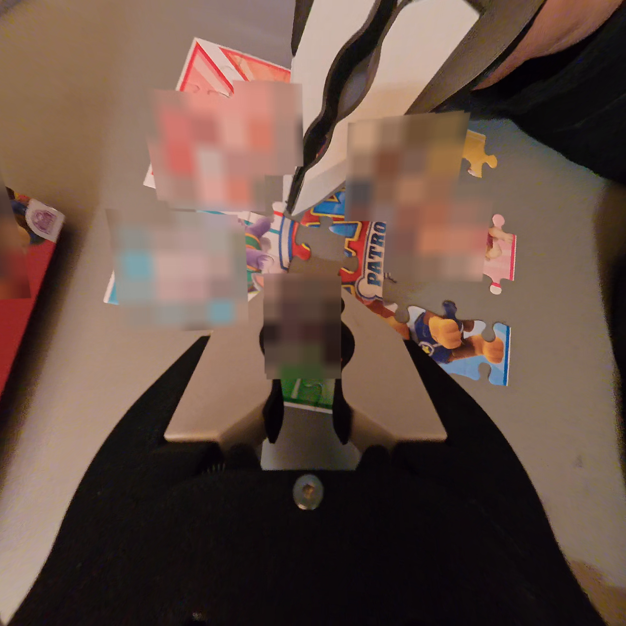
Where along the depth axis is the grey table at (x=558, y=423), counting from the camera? 18.6 centimetres
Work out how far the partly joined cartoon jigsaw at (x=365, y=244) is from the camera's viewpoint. 18.3 centimetres
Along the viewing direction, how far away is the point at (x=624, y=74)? 15.6 centimetres
